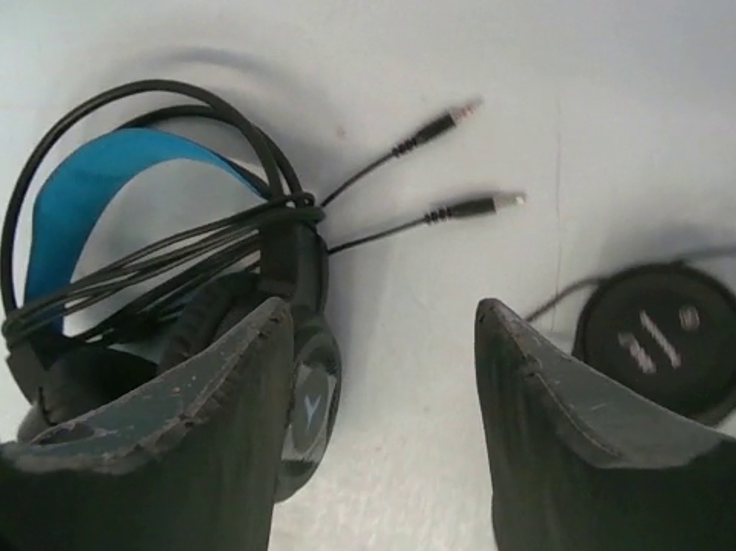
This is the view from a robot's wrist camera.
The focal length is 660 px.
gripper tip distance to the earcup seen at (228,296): 149 mm
